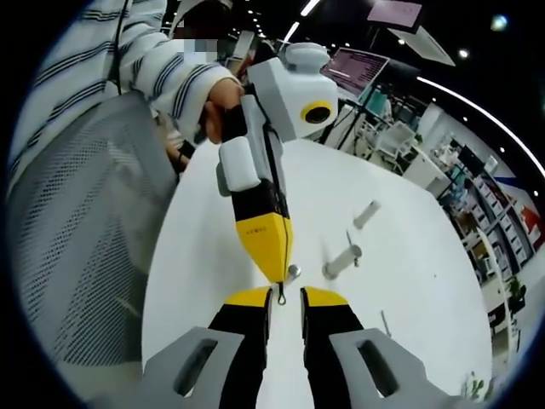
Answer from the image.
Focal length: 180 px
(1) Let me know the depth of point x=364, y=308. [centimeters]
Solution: I'd say 22 cm.
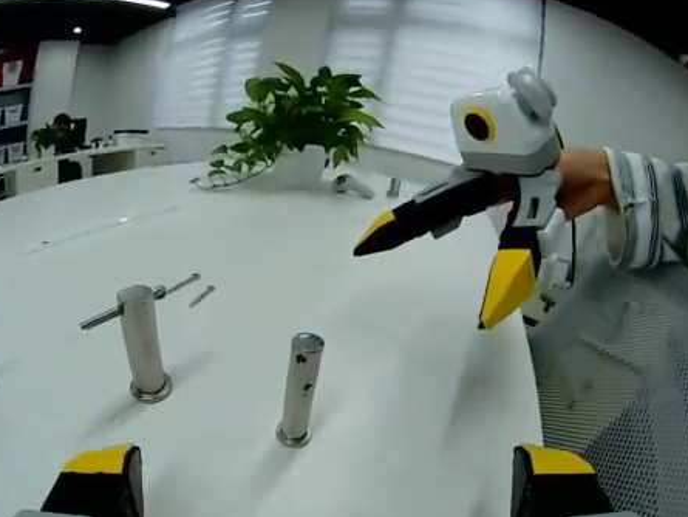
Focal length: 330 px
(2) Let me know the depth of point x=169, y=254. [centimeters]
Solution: I'd say 34 cm.
